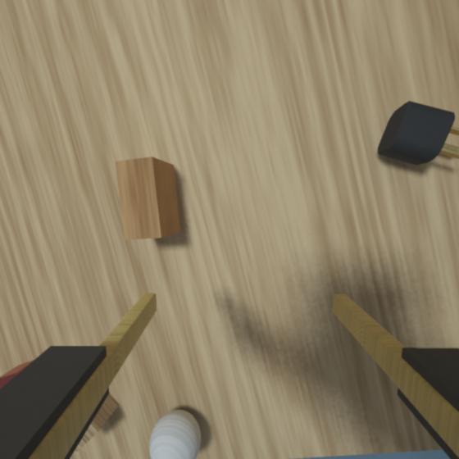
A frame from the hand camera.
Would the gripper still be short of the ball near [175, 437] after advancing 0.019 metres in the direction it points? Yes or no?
yes
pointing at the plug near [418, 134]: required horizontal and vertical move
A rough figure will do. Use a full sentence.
To aim the arm at the plug near [418, 134], jog it 0.10 metres to the right and 0.09 metres up.
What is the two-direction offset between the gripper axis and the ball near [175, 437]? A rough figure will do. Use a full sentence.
In the plane perpendicular to the gripper's axis, the tool must move to align with the ball near [175, 437] by 0.05 metres to the left and 0.13 metres down.
